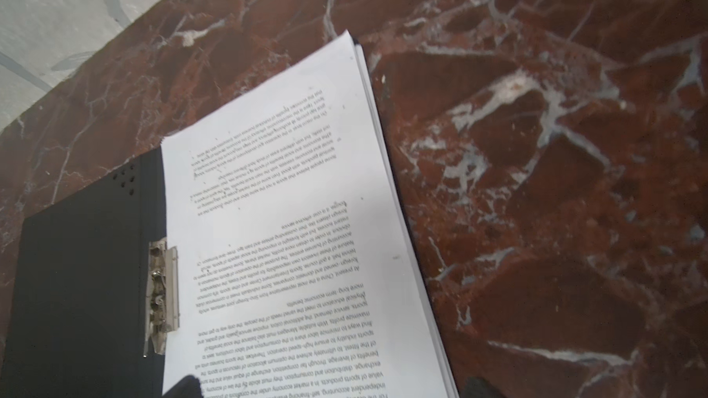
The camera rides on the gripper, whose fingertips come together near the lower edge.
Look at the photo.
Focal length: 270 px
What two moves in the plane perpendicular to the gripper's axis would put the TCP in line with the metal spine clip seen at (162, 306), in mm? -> The gripper should go 147 millimeters left and 72 millimeters down.
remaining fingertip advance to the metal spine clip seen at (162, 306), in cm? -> About 12.8 centimeters, forward only.
